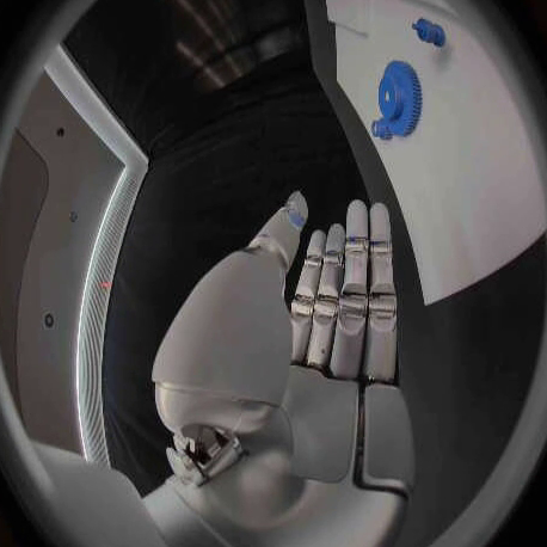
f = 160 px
Roughly how far is the spot at 179,262 from the spot at 146,317 in the actual scene? (in centimetres)
Answer: about 39 centimetres
Roughly how far is the spot at 340,135 from the spot at 149,223 in the actual scene? (in centimetres)
Answer: about 134 centimetres
Roughly how far is the spot at 281,104 from the spot at 234,98 in the actual scene? (in centimetres)
Answer: about 34 centimetres
How far from the camera would you say the spot at 179,262 is? (in centimetres)
Answer: about 83 centimetres
Along the viewing direction, how far away is the spot at 340,135? (in centimetres)
Answer: about 66 centimetres
Okay, the spot at 146,317 versus the spot at 149,223: which one's closer to the camera?
Answer: the spot at 146,317
